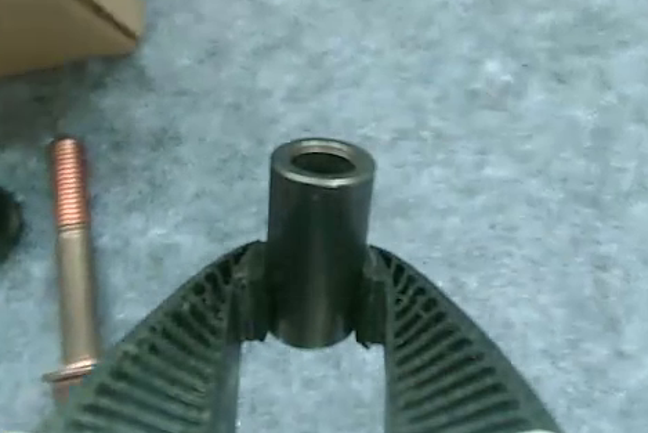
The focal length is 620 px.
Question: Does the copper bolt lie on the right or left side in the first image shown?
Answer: Left

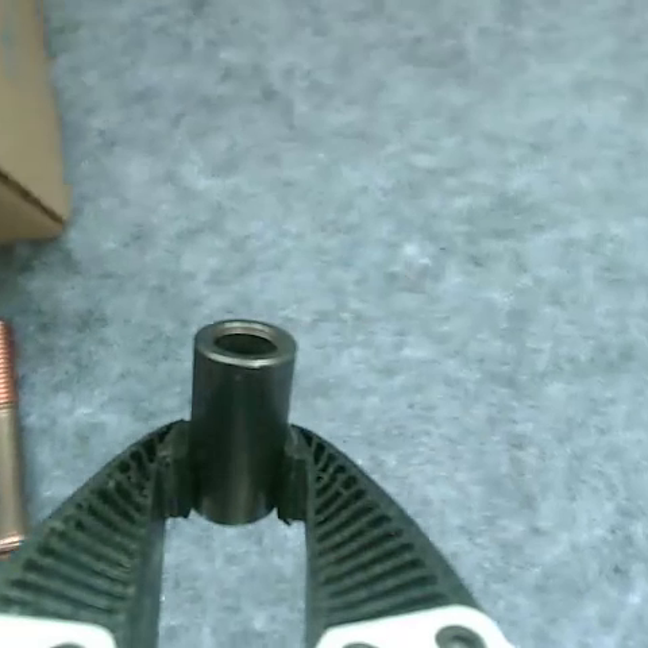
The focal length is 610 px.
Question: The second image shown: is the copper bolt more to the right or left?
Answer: Left

